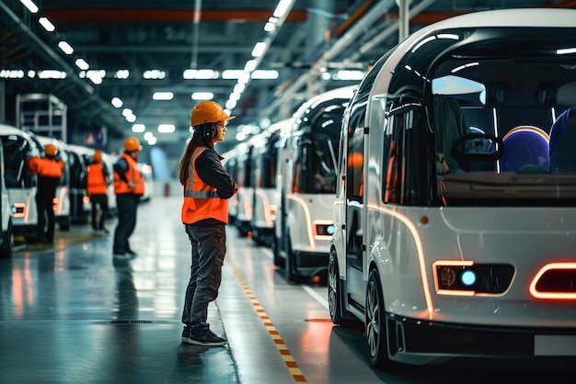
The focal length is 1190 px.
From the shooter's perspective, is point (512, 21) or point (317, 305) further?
point (317, 305)

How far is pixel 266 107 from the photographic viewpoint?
5972cm

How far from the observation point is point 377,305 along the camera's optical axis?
28.4ft

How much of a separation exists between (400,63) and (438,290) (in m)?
1.70

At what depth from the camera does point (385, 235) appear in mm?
8406

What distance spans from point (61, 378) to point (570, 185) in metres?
3.77

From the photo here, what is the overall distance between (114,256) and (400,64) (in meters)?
14.7

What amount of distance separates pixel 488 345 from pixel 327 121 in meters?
9.32

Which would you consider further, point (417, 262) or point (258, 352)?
point (258, 352)

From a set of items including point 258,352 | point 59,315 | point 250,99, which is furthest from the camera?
point 250,99

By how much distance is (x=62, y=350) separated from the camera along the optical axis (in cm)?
985

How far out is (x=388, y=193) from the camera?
27.7 feet

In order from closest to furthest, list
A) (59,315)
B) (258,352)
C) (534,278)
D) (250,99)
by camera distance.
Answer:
(534,278) → (258,352) → (59,315) → (250,99)

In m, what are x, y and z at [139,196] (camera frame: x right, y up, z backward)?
(-2.78, -0.08, -22.38)

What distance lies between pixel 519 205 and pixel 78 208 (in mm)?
33672

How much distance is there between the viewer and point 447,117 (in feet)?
26.8

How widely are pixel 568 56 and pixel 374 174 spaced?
168cm

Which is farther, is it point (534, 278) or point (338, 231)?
point (338, 231)

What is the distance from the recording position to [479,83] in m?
8.67

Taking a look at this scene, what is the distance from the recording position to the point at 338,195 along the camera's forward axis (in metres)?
11.5

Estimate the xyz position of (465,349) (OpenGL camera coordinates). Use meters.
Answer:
(1.14, -1.02, -7.71)

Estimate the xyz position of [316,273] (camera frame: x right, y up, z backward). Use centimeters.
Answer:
(40, -112, -1636)

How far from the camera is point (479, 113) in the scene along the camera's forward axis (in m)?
8.85
